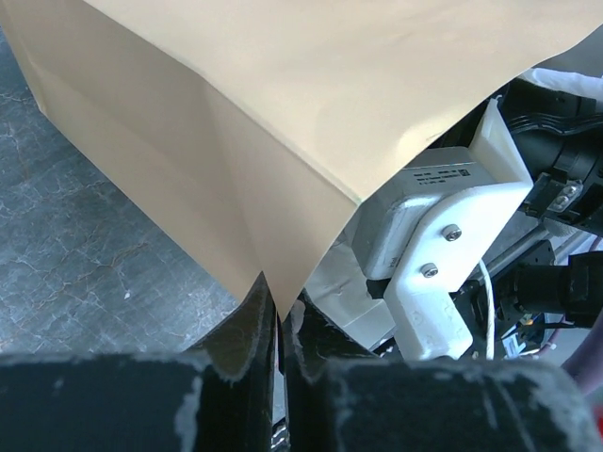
delta depth point (x=525, y=266) vs point (x=160, y=293)? Give it in inches. A rough figure will do. Just the number.

9

Distance from camera: which is greater, point (x=119, y=346) or point (x=445, y=147)?

point (x=119, y=346)

What distance is point (x=94, y=239) from the camera at? Give it in inches. A rough figure will do. Just the number.

11

Check if point (x=489, y=219) is closer to camera than point (x=35, y=258).

yes

